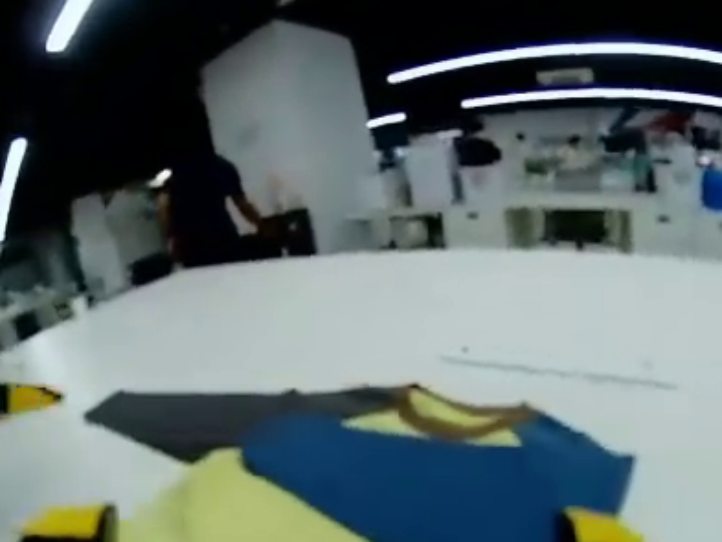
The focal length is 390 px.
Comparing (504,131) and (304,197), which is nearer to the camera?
(304,197)

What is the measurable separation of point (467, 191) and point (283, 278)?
1.722m

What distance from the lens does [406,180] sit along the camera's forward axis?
109.38 inches

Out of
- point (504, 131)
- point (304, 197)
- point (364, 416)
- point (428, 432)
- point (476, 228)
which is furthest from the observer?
point (504, 131)

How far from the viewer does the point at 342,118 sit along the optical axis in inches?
130.30

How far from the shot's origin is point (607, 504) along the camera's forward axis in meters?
0.187

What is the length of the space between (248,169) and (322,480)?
314.5 cm

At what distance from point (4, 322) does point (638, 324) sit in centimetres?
551.3

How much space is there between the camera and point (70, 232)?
14.314ft

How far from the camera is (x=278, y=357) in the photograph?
55.0 centimetres

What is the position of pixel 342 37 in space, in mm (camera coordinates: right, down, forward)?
(-127, -2346, 3334)

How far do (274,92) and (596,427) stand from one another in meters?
3.118

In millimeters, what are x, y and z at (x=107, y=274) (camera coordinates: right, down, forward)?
(-3704, -71, 4799)

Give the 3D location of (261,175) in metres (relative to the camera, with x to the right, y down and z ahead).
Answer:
(-0.792, -0.801, 3.024)

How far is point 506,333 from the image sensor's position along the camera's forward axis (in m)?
0.494

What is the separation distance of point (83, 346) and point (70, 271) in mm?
4845

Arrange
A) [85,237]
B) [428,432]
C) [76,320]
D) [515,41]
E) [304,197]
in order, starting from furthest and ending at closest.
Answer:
[85,237]
[515,41]
[304,197]
[76,320]
[428,432]

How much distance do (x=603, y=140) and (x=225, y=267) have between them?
578.4cm

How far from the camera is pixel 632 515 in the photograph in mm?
171

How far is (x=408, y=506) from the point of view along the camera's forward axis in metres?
0.232

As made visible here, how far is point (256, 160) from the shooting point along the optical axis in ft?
9.985

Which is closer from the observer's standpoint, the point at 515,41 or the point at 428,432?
the point at 428,432

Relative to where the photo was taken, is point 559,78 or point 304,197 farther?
point 559,78
